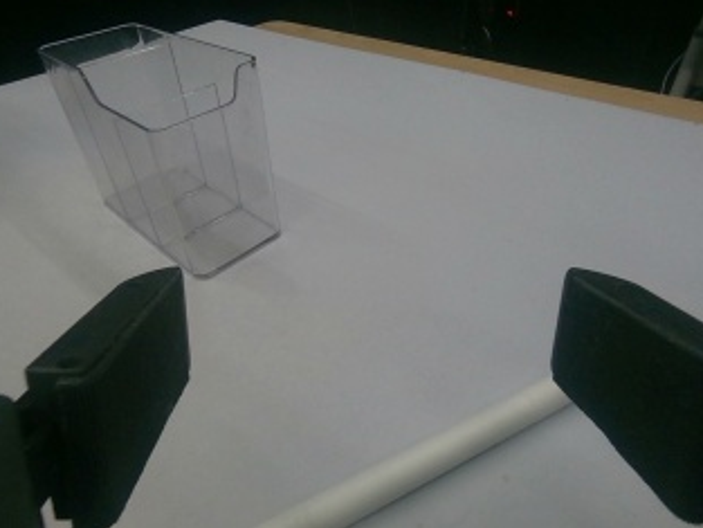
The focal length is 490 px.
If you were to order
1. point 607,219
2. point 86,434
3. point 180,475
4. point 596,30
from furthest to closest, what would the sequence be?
point 596,30, point 607,219, point 180,475, point 86,434

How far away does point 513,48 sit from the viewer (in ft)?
6.56

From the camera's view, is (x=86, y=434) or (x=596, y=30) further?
(x=596, y=30)

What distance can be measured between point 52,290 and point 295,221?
141mm

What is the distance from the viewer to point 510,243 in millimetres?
277

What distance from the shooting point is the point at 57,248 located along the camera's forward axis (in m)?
0.28

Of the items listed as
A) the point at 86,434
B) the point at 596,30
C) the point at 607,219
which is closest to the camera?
the point at 86,434

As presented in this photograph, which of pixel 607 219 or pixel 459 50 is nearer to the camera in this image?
pixel 607 219

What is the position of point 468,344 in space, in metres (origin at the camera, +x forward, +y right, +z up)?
(0.221, 0.051, -0.036)

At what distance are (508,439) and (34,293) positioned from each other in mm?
243

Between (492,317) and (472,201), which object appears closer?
(492,317)

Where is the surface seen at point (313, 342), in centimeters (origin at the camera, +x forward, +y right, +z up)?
(22.3, -1.8, -3.6)

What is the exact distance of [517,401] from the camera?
18.6 centimetres

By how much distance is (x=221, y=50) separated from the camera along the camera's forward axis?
0.24m

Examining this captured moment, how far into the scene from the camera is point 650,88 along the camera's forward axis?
66.42 inches

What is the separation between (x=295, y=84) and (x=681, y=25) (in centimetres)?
159.3

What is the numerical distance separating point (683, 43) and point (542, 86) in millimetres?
1446

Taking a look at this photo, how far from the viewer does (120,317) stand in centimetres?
7.0

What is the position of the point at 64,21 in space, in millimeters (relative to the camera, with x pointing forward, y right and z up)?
(802, -496, 420)

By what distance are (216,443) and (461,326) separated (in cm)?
11.9

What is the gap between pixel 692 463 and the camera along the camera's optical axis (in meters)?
0.07

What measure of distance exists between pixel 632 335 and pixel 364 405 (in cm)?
13.1

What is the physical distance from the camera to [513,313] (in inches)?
9.32
